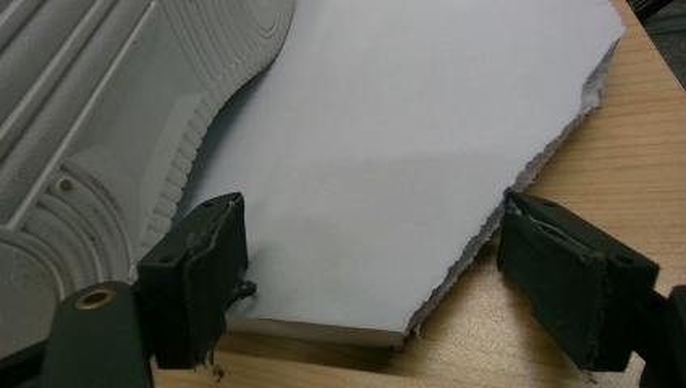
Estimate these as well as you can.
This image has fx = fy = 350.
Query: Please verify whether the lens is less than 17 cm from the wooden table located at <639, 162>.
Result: yes
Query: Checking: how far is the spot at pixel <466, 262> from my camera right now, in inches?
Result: I'd say 4.0 in.
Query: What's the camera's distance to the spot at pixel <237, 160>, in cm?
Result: That's 14.2 cm.
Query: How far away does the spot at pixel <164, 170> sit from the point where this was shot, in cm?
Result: Its depth is about 11.6 cm.
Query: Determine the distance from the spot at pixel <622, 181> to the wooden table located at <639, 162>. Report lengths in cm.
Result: The distance is about 1.0 cm.
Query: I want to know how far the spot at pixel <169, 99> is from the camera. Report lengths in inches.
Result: Around 4.6 in.
